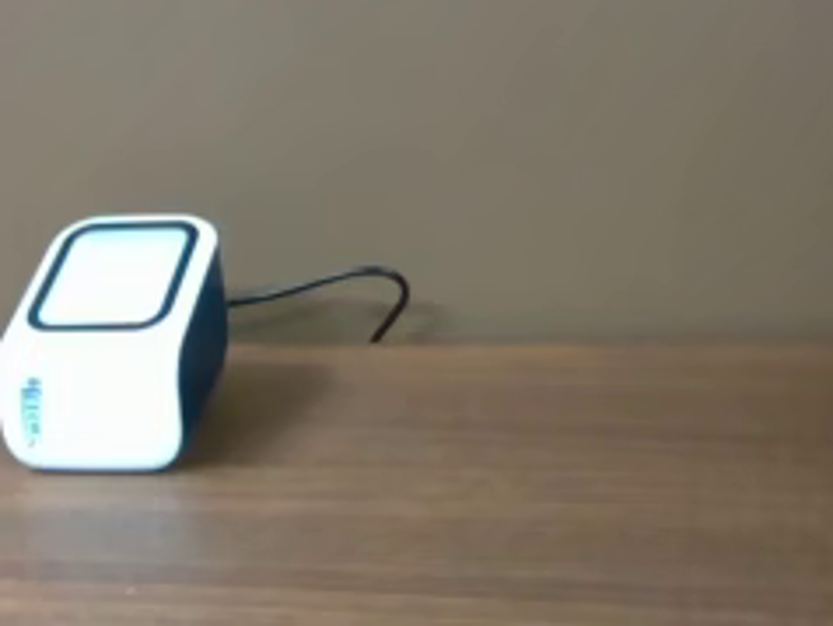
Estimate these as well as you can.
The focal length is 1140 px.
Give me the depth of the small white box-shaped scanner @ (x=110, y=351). 51.1 cm.
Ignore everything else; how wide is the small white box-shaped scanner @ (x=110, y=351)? I'd say 10.3 cm.
